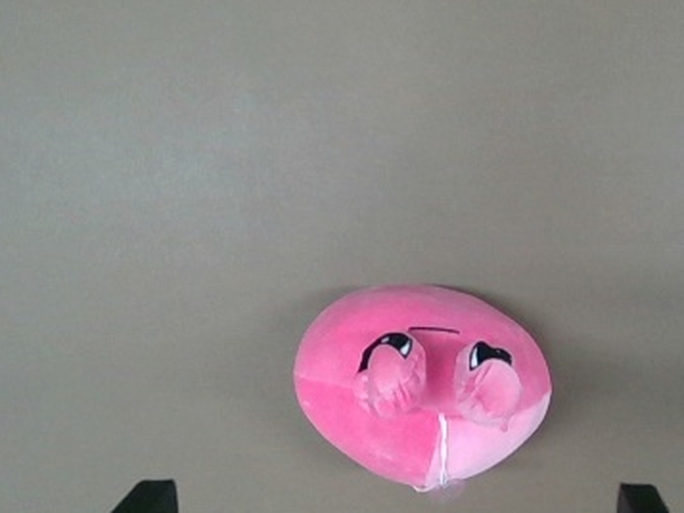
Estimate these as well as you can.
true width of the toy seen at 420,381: 17.5 cm
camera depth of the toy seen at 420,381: 49.0 cm
